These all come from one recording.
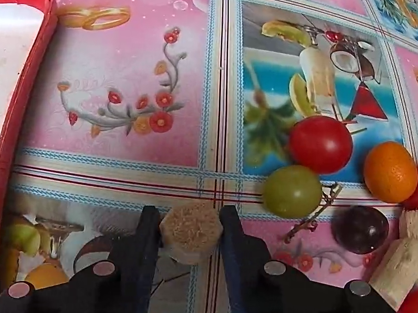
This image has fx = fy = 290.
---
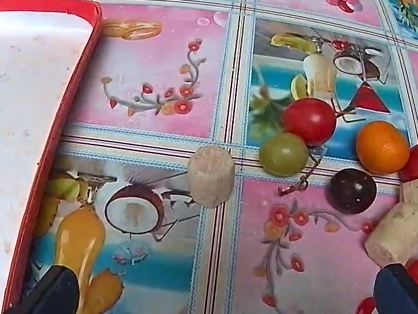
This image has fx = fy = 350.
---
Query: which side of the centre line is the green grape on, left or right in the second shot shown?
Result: Right.
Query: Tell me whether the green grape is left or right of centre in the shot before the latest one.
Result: Right.
